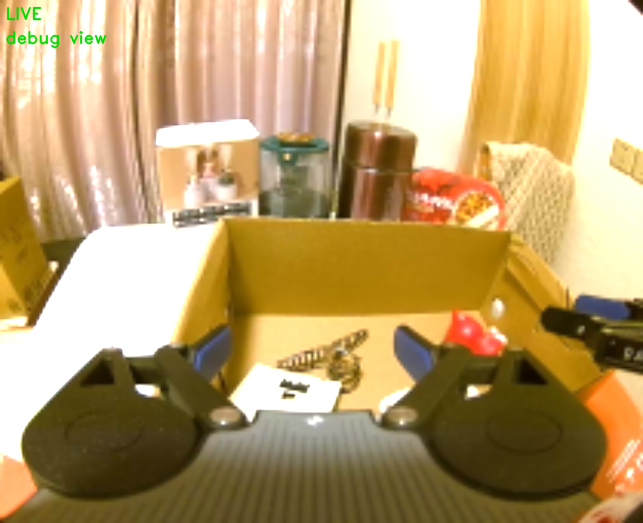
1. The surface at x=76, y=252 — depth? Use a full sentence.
The camera sees the surface at x=76, y=252 at a depth of 406 mm.
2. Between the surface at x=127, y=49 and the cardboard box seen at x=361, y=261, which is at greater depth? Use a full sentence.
Of the surface at x=127, y=49 and the cardboard box seen at x=361, y=261, the camera is farther from the surface at x=127, y=49.
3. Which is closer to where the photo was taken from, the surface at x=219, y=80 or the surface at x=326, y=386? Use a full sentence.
Of the two, the surface at x=219, y=80 and the surface at x=326, y=386, the one nearest the camera is the surface at x=326, y=386.
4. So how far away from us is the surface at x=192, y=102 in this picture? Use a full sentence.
The distance between the lens and the surface at x=192, y=102 is 1064 mm.
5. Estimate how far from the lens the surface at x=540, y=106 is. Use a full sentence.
The distance between the lens and the surface at x=540, y=106 is 516 mm.
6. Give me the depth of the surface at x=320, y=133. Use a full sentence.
The surface at x=320, y=133 appears at a camera distance of 1287 mm.
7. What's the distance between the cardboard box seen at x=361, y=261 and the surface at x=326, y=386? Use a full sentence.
A straight line from the cardboard box seen at x=361, y=261 to the surface at x=326, y=386 would be 131 mm long.
